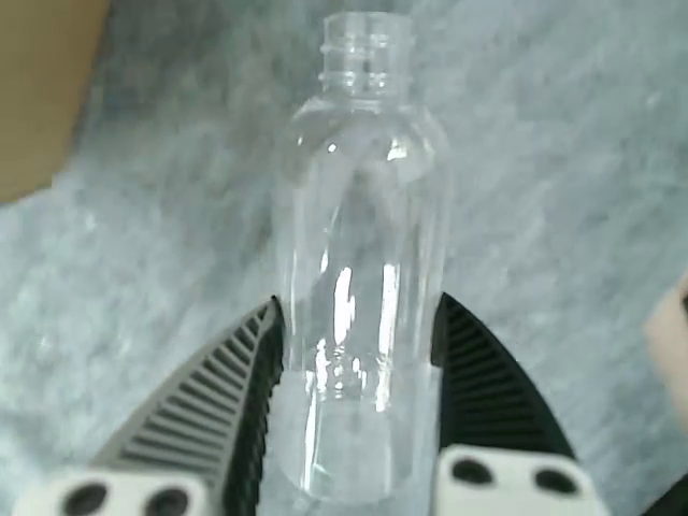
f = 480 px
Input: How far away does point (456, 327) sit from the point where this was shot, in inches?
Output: roughly 4.5 in
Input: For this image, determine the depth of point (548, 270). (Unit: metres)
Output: roughly 0.138 m
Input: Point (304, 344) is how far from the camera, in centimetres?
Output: roughly 13.8 cm
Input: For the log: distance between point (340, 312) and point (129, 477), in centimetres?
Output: roughly 7.0 cm
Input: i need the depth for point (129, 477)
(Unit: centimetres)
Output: roughly 7.4 cm
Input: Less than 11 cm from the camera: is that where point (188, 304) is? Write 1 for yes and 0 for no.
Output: 0
